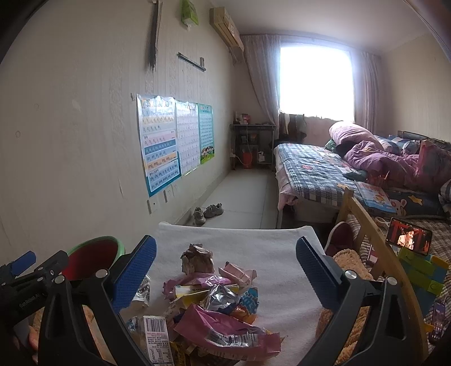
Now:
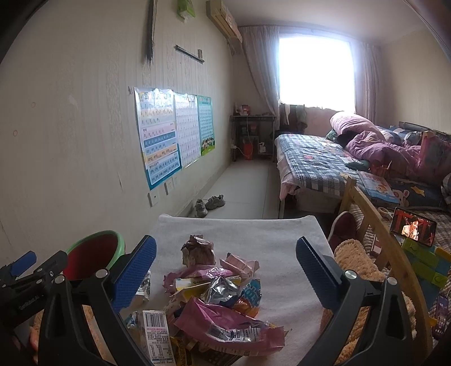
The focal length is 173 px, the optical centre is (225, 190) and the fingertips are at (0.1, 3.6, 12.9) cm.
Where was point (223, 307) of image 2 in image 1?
[222, 314]
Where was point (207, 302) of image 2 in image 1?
[206, 308]
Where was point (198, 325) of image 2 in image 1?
[198, 331]
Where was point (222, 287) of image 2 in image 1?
[220, 295]
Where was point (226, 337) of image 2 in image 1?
[225, 342]
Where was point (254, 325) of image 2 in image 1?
[251, 331]
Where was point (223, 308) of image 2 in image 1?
[222, 315]
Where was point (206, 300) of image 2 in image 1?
[205, 307]
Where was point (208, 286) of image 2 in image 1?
[207, 293]
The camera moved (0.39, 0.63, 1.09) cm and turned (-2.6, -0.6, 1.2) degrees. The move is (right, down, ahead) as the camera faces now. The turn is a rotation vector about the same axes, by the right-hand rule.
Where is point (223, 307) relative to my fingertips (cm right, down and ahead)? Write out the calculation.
In image 1: (222, 314)
Lens distortion: too large to triangulate
Estimated depth ≈ 21.7 cm
Right of the camera ≈ -0.3 cm
Down from the camera ≈ 17.6 cm
From the fingertips = (right, down, depth) − fingertips = (-0.3, 17.6, 21.7) − (0.1, 3.6, 12.9) = (-0.4, 14.0, 8.8) cm
Between the fingers? no
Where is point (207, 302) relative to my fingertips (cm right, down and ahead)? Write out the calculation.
In image 1: (206, 308)
Lens distortion: too large to triangulate
Estimated depth ≈ 22.7 cm
Right of the camera ≈ -2.8 cm
Down from the camera ≈ 17.4 cm
From the fingertips = (right, down, depth) − fingertips = (-2.8, 17.4, 22.7) − (0.1, 3.6, 12.9) = (-2.9, 13.8, 9.8) cm
Between the fingers? no
